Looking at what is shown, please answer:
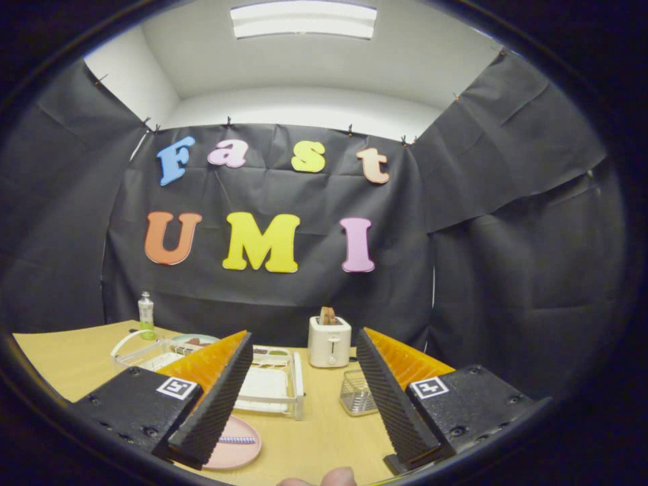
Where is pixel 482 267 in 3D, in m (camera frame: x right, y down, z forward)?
(0.654, 0.108, 0.704)

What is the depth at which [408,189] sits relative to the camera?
1.181 m

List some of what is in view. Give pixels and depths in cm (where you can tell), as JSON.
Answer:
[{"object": "dish rack", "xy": [274, 387], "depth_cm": 39.6}, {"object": "pink plate", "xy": [237, 450]}, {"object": "basket", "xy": [358, 393], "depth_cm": 30.1}, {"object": "desk", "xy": [71, 358]}]

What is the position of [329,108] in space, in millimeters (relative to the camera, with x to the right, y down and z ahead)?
(66, -1142, 1310)

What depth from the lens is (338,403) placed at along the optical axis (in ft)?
1.125

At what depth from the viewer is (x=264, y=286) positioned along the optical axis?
0.928m

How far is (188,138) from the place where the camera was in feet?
3.163

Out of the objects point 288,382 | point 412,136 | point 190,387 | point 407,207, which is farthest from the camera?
point 412,136

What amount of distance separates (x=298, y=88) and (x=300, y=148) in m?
0.930

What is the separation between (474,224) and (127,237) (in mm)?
1667

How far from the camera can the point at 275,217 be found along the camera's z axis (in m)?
1.017

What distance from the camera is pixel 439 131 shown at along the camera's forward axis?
94.9 centimetres

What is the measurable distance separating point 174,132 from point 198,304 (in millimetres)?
1194

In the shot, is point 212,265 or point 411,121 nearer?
point 212,265

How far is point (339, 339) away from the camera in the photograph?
0.580m

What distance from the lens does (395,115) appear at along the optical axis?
1.386 meters

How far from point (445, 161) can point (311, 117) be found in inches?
35.93

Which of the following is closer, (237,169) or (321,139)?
(237,169)
